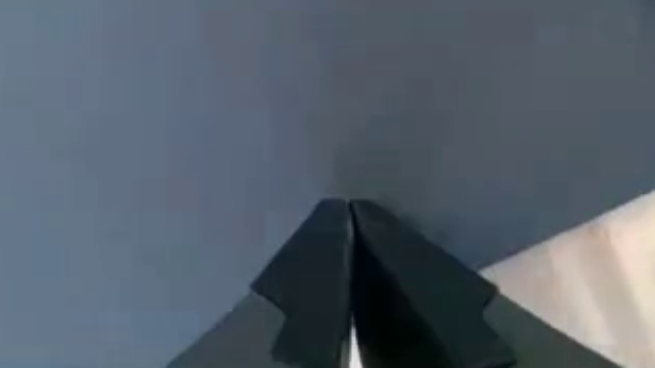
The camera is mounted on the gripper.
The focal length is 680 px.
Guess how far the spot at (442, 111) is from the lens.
10.1 cm

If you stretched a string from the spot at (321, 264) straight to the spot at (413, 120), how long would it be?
3.1 cm

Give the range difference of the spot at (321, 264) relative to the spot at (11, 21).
-3.2 cm

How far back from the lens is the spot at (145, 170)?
11.1 cm

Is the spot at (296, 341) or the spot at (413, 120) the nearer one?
the spot at (296, 341)

